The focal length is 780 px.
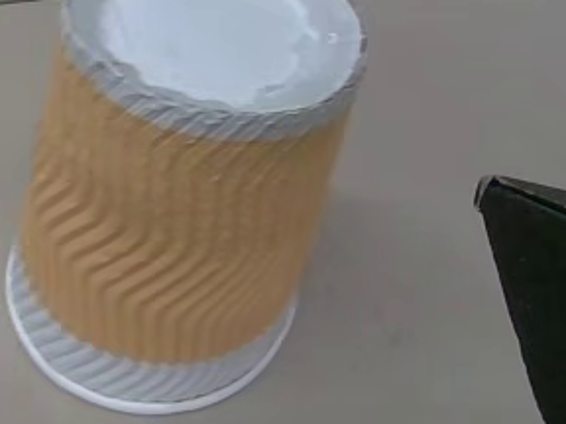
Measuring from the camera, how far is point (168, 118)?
0.122 meters

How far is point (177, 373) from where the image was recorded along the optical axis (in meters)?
0.168

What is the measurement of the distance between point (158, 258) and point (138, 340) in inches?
0.93

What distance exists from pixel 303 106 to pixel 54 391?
0.283 ft

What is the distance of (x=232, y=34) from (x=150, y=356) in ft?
0.223

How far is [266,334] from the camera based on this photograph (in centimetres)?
17.7

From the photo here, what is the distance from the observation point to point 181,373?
0.554 feet

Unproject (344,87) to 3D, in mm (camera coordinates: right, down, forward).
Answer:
(10, -21, 132)

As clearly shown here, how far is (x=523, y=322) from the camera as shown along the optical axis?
0.327ft

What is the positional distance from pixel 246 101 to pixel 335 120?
0.064ft

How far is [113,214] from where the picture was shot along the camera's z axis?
0.136m

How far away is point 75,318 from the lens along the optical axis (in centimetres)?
15.6

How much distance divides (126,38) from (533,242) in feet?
0.230

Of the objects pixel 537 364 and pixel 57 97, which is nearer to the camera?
pixel 537 364

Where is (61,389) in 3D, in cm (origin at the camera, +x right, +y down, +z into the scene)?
(-4.8, 3.9, 16.7)

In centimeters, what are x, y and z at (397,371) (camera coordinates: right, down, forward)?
(2.6, 3.7, 18.9)

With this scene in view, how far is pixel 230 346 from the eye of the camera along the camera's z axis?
0.166m

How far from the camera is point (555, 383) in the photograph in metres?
0.093
